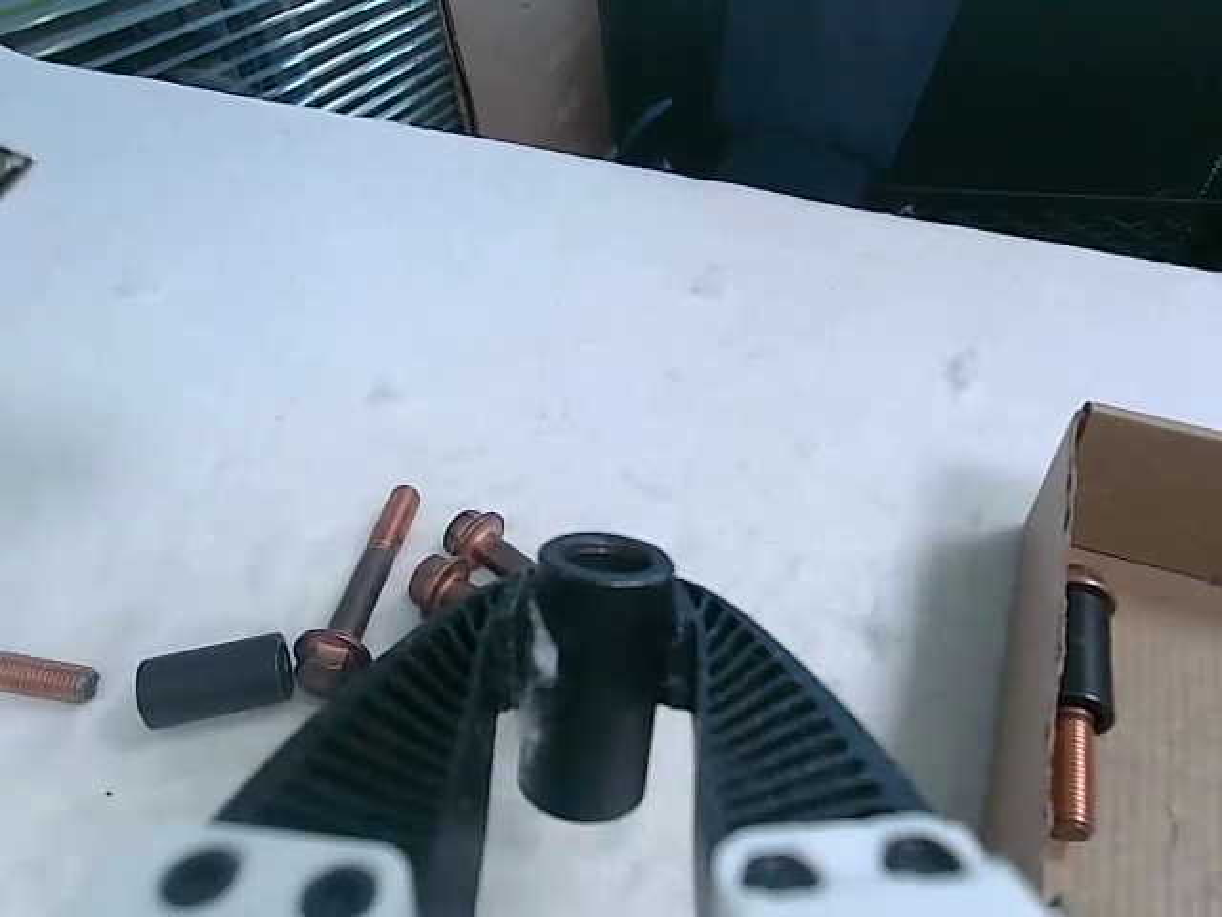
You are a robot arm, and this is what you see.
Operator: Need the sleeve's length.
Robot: 1.7 inches.
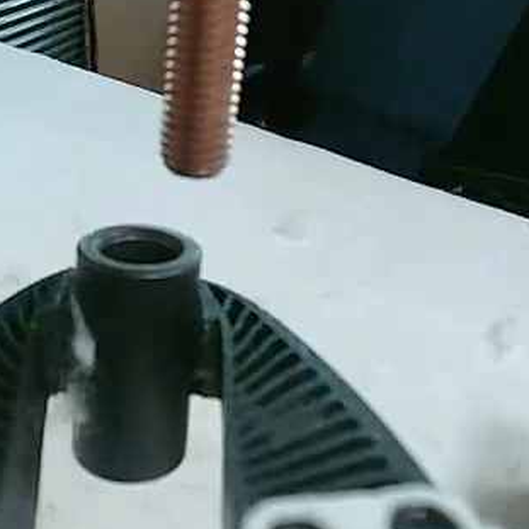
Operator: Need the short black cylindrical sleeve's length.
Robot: 1.7 inches.
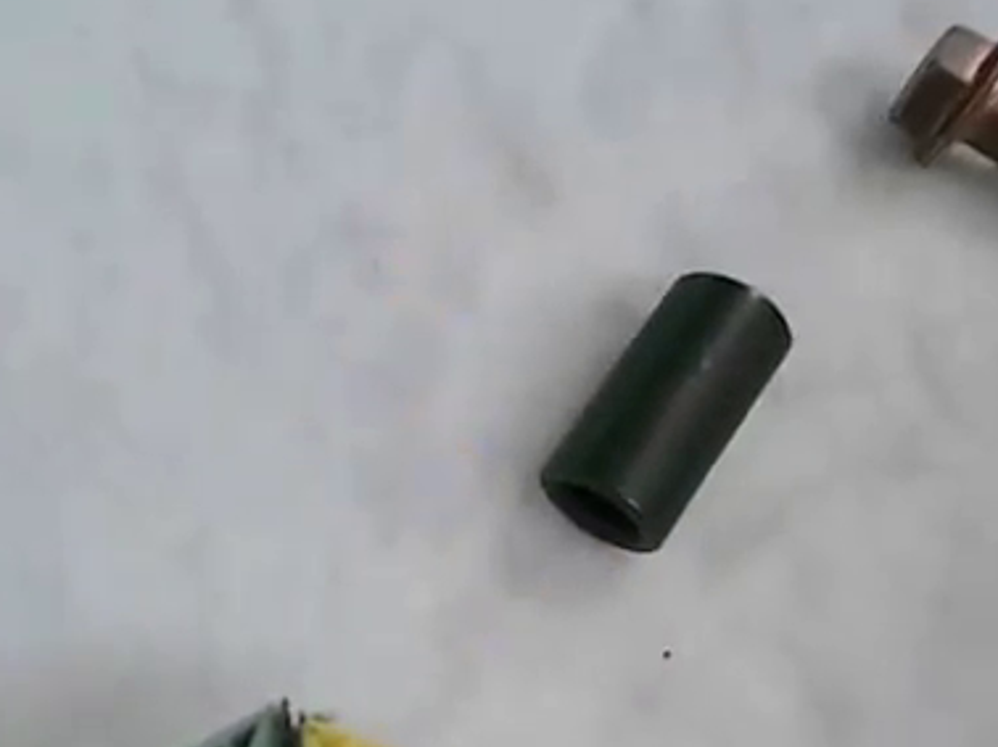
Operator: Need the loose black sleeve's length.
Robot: 1.5 inches.
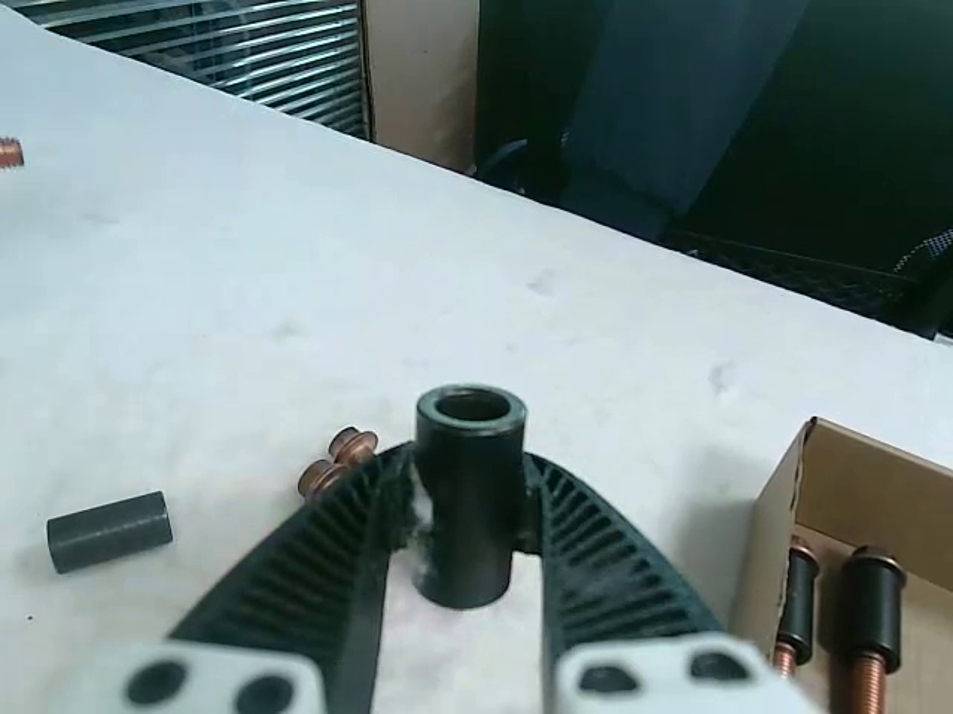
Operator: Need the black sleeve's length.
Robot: 1.8 inches.
